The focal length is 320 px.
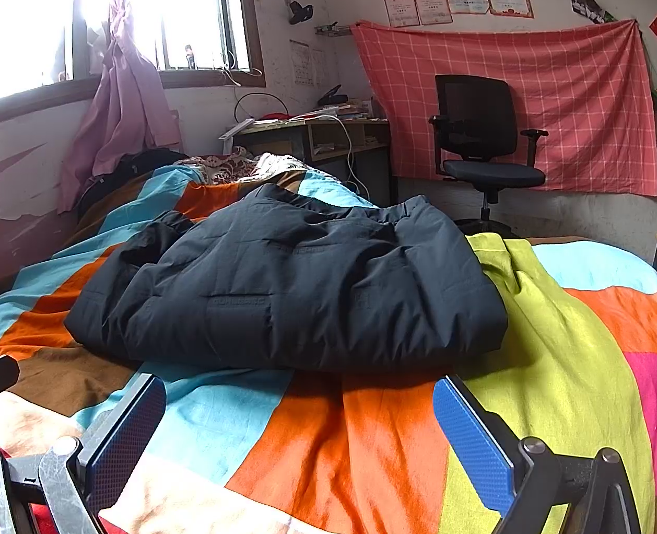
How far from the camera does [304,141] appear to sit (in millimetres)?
1052

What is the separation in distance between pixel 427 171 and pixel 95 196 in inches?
69.25

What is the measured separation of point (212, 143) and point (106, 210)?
0.603 meters

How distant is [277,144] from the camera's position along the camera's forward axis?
1094mm

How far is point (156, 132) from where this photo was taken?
0.839 m

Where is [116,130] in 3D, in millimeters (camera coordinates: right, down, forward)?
(-596, -408, 717)

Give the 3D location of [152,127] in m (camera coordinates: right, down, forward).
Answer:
(-0.532, -0.443, 0.821)

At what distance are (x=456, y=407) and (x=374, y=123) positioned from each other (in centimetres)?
166.7

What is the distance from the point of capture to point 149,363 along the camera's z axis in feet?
1.107

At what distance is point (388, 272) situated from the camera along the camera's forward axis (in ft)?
1.013

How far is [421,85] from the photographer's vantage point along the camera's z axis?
1657mm

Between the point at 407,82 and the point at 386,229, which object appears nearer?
the point at 386,229

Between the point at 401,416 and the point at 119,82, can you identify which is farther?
the point at 119,82

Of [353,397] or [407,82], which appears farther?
[407,82]

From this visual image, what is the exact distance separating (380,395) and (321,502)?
0.114 metres

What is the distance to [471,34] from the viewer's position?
4.549 ft

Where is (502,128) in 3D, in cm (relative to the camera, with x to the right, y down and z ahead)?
(96.5, -76.2, 145.5)

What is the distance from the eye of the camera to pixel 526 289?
0.377 meters

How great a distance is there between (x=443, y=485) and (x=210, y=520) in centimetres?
17.6

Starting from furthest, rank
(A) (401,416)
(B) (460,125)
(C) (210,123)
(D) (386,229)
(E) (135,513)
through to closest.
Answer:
(B) (460,125) > (C) (210,123) > (D) (386,229) > (A) (401,416) > (E) (135,513)

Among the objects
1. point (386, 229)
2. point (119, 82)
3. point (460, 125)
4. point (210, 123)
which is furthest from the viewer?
point (460, 125)

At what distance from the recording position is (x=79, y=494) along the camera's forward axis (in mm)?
41

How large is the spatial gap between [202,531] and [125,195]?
2.579 ft
